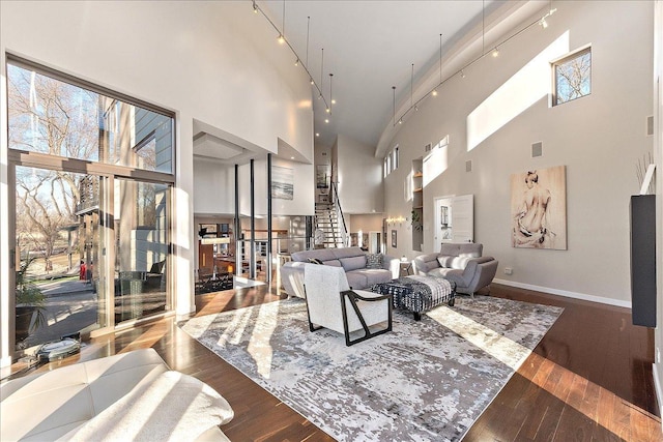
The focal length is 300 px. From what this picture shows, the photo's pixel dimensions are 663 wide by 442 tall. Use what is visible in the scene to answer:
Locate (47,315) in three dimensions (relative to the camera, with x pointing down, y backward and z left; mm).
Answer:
(1077, -3457, 3250)

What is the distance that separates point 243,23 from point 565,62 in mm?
6311

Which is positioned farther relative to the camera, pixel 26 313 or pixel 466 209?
pixel 466 209

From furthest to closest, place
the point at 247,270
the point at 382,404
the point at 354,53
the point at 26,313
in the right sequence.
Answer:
the point at 247,270, the point at 354,53, the point at 26,313, the point at 382,404

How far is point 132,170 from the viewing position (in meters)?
4.23

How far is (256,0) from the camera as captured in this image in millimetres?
5578

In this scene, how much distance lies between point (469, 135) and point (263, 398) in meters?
7.71

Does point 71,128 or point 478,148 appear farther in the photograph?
point 478,148

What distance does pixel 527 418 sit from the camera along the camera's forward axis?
83.9 inches

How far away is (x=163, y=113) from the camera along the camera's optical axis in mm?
4613

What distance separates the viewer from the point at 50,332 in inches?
136

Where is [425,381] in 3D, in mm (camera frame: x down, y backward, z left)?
(1398, -2633, -816)

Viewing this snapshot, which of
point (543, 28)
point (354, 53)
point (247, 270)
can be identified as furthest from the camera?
point (247, 270)

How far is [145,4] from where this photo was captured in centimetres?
410

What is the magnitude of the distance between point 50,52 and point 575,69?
8.15 metres

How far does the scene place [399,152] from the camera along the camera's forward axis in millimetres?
11805

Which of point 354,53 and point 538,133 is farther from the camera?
point 354,53

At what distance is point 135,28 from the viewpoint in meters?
3.99

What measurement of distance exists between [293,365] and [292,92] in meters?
7.49

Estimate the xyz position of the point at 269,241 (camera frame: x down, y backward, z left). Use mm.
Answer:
(529, -7719, 1573)

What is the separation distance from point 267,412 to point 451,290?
11.7 ft

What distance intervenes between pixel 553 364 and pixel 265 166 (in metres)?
7.82

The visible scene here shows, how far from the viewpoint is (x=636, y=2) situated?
16.0 ft
